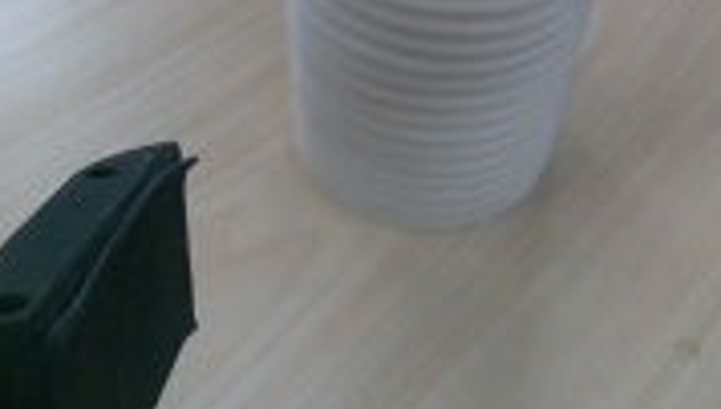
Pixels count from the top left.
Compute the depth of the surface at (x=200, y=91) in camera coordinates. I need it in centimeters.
About 25.7 centimeters.
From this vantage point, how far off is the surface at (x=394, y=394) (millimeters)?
Around 200 millimeters.
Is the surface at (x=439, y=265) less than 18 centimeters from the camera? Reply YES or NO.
NO
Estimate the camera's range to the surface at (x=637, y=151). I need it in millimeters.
250 millimeters or so.
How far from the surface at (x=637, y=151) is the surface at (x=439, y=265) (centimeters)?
I'd say 7.3 centimeters.
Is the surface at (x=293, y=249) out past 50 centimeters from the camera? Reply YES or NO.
NO
